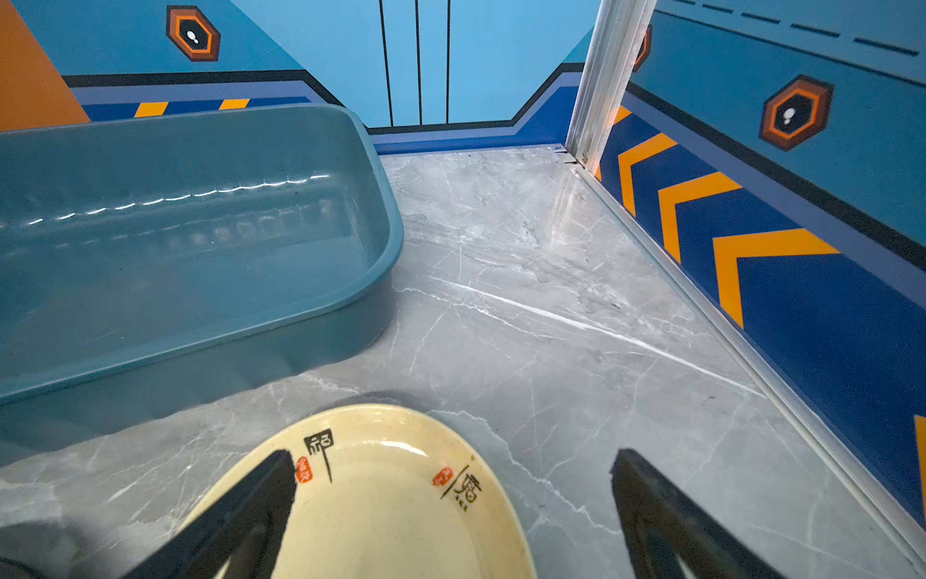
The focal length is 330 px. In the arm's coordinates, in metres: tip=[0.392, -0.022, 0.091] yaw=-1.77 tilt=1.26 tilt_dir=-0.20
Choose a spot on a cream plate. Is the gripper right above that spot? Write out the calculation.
Cream plate: at (400, 505)
Where the gripper would land: (445, 526)
Gap right in the picture ≈ -0.021 m
Gap up in the picture ≈ 0.009 m
Picture right, in the arm's axes = (cos(yaw), sin(yaw)) = (cos(-1.77), sin(-1.77)) = (-0.198, -0.980)
Picture up, in the arm's axes = (-sin(yaw), cos(yaw)) = (0.980, -0.198)
Move = gap right · picture right + gap up · picture up = -0.021 · (-0.198, -0.980) + 0.009 · (0.980, -0.198) = (0.013, 0.019) m
Target = tip + move = (0.392, -0.022) + (0.013, 0.019) = (0.405, -0.003) m
Distance to move = √(0.013² + 0.019²) = 0.023 m
Lined up (within 0.02 m)? 0.023 ≥ 0.02, so no
